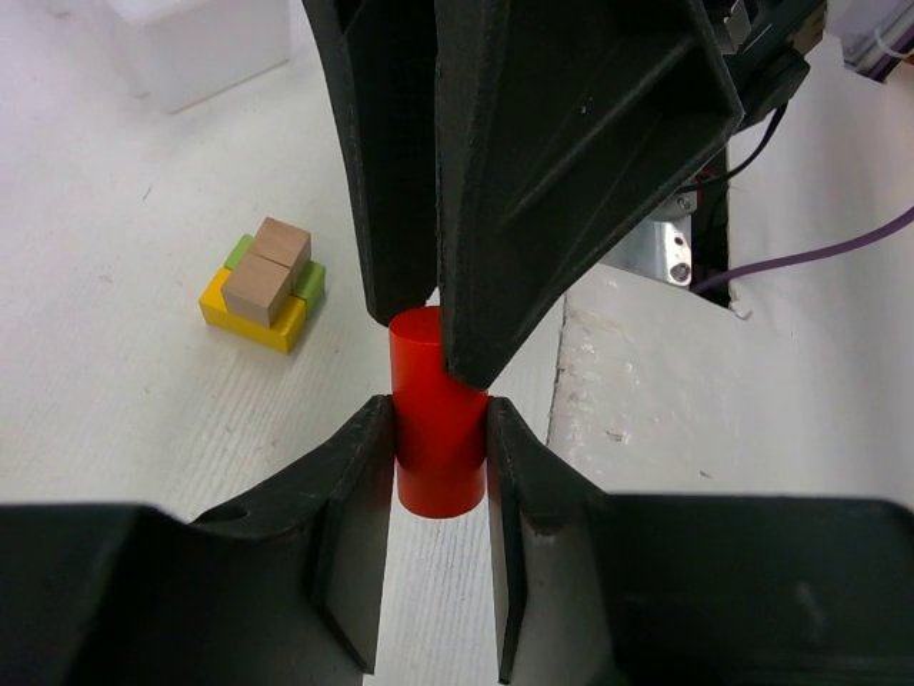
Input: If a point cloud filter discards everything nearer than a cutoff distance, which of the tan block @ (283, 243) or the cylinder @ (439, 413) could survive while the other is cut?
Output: The tan block.
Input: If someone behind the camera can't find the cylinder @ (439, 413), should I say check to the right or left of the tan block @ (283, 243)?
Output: Right.
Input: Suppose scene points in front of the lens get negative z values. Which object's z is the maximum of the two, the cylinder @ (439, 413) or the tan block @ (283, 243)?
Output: The cylinder.
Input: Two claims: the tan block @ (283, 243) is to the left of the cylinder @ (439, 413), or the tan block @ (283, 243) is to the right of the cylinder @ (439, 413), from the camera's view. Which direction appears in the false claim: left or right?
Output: Right.
